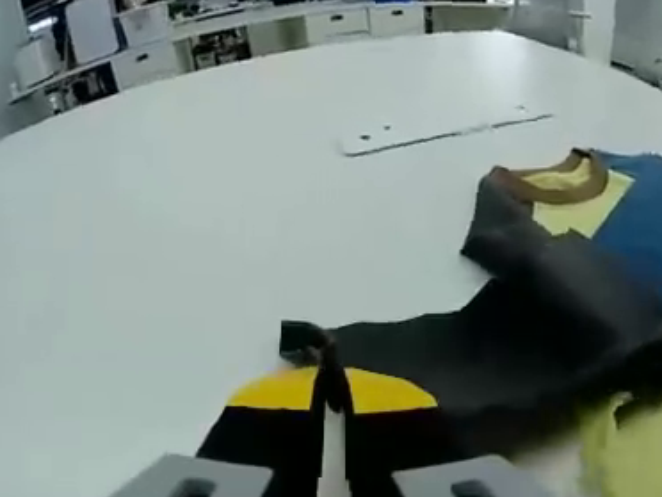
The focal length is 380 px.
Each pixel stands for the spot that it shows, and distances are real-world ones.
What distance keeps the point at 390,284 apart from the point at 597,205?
0.635 ft

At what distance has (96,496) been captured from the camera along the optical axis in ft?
0.42

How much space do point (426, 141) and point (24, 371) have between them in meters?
0.41

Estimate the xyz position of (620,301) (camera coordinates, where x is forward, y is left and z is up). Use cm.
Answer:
(15.2, -15.0, -3.2)

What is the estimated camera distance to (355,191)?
0.31 meters

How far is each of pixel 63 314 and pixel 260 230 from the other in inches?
6.66

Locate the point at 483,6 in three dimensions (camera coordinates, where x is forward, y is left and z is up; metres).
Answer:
(2.126, -1.109, 1.705)

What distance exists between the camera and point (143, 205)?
0.33 m

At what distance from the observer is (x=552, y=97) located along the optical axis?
0.46 metres

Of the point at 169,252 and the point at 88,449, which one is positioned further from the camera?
the point at 169,252

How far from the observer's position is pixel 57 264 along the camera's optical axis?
0.27 m

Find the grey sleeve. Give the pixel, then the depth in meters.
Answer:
(541, 328), 0.170 meters

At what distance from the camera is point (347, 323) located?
0.689 ft

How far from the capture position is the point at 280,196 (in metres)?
0.32

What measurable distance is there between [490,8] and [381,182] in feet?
9.13

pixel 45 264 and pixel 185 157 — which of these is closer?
pixel 45 264

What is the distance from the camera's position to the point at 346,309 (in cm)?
21.7

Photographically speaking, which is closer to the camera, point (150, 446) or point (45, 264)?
point (150, 446)
